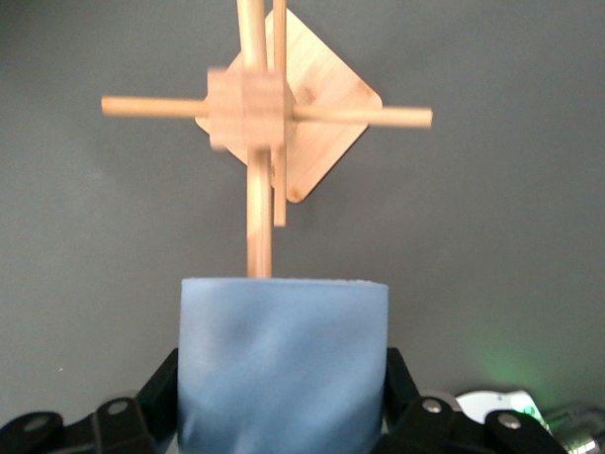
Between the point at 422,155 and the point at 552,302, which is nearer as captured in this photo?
the point at 422,155

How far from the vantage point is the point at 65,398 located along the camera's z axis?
0.561 metres

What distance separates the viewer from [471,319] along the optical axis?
528mm

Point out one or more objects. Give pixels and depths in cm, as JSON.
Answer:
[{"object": "cup", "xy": [280, 374], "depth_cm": 10.8}]

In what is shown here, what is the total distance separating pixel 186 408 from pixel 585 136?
54.2cm

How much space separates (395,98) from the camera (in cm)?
45.2

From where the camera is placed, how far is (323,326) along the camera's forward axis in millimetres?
110

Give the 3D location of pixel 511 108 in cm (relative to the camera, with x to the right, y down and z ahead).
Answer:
(25.0, -14.2, 45.5)

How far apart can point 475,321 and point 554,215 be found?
6.85 inches

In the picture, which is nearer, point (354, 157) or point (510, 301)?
point (354, 157)

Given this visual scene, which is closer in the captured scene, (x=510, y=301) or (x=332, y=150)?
(x=332, y=150)

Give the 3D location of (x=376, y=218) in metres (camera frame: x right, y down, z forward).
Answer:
(0.094, -0.011, 0.490)

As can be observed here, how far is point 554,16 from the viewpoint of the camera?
42.9 centimetres

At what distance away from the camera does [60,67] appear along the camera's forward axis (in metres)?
0.441

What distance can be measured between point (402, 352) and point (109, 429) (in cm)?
49.8

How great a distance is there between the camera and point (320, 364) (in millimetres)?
109

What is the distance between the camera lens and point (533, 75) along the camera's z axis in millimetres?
445

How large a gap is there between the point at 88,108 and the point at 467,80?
1.470 ft
